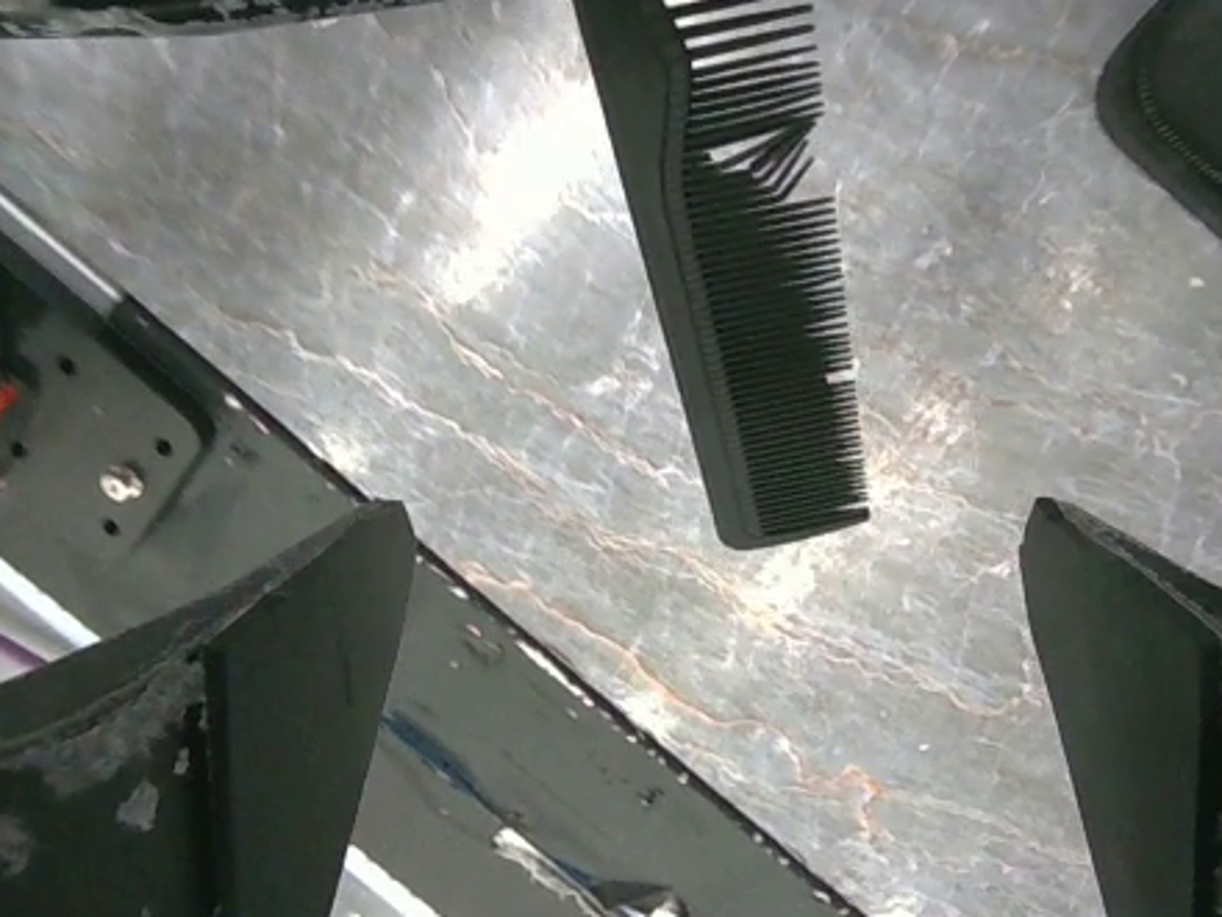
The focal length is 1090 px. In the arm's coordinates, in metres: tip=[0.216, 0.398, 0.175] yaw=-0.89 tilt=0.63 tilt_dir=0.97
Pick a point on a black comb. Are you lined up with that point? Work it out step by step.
Black comb: pixel (709, 76)
Spot straight below the gripper: (747, 466)
Error right in the image ~ 0.000 m
Error up in the image ~ 0.059 m
Image right, in the arm's axes = (cos(yaw), sin(yaw)) = (cos(-0.89), sin(-0.89)) = (0.629, -0.777)
Image up, in the arm's axes = (-sin(yaw), cos(yaw)) = (0.777, 0.629)
Move = error right * image right + error up * image up = 0.000 * (0.629, -0.777) + 0.059 * (0.777, 0.629) = (0.046, 0.037) m
Goal = tip + move = (0.216, 0.398) + (0.046, 0.037) = (0.262, 0.435) m
Distance to move = sqrt(0.046**2 + 0.037**2) = 0.059 m
Lined up (within 0.02 m)? 0.059 >= 0.02, so no
